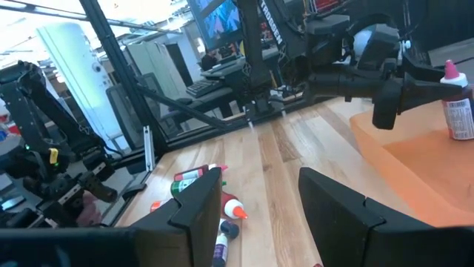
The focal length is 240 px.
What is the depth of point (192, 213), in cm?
6.6
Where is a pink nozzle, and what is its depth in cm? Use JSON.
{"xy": [452, 73], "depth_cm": 34.1}
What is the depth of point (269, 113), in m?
0.745
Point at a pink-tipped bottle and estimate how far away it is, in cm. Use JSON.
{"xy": [458, 104], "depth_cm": 33.8}
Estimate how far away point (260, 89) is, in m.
0.726
